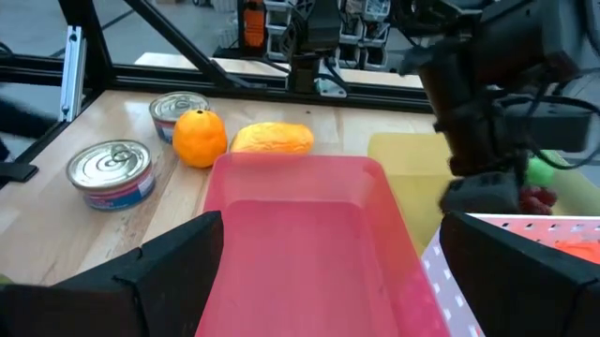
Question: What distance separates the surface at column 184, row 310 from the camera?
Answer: About 7.8 cm.

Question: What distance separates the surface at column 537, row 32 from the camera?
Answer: About 21.4 cm.

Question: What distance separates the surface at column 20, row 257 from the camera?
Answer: About 29.9 cm.

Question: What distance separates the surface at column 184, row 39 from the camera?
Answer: About 51.1 cm.

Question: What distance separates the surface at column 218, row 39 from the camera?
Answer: About 266.8 cm.

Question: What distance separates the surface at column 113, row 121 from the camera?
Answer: About 48.9 cm.

